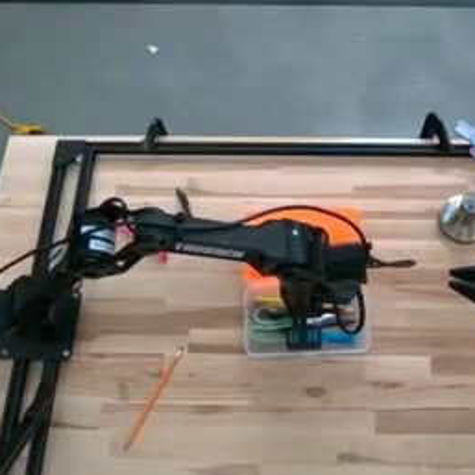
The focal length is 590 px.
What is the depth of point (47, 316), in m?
0.905
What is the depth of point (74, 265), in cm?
72.1
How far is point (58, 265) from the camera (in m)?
0.792
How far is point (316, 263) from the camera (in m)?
0.811
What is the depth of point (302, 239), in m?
0.784
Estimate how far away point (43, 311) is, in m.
0.896
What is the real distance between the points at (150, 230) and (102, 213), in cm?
8.8
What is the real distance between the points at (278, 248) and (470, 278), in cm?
34.0
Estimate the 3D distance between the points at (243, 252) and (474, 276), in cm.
38.7
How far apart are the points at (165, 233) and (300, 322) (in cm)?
29.0
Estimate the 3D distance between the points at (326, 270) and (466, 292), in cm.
23.9
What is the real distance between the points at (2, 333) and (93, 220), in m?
0.334
